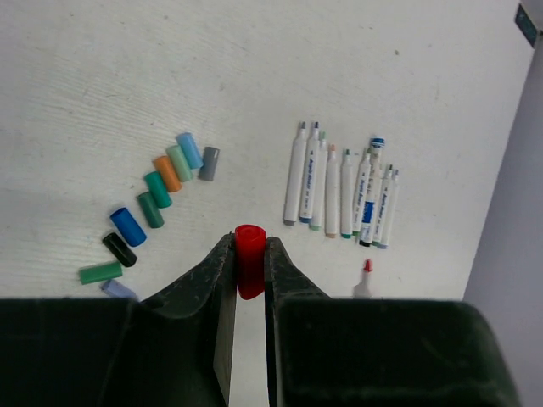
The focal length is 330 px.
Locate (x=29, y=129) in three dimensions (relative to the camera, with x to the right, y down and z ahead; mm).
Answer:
(-164, -54, 228)

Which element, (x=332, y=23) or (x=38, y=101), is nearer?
(x=38, y=101)

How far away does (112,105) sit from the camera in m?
0.254

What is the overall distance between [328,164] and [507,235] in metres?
0.509

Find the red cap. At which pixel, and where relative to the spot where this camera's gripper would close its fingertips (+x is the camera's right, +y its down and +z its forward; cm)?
[249,259], offset (-0.1, 0.4, -2.0)

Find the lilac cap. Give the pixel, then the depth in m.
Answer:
(117, 289), 0.276 m

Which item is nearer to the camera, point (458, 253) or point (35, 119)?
point (35, 119)

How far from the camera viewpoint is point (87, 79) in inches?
9.52

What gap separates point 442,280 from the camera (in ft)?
1.972

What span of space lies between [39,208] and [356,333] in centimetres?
27.1

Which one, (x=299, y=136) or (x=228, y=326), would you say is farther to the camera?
(x=299, y=136)

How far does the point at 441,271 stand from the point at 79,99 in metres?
0.605

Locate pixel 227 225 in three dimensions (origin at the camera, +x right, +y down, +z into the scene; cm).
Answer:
(-3.7, 1.9, 33.1)

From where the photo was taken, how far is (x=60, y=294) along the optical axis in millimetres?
259

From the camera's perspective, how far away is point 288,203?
1.191 feet

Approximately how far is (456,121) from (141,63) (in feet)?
1.600

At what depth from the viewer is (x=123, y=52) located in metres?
0.252

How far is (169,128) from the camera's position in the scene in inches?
11.09

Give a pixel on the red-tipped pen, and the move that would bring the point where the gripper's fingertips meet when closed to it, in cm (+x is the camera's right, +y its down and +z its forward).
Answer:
[365, 280], offset (14.8, 8.8, 32.4)

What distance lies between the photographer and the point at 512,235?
65.5cm
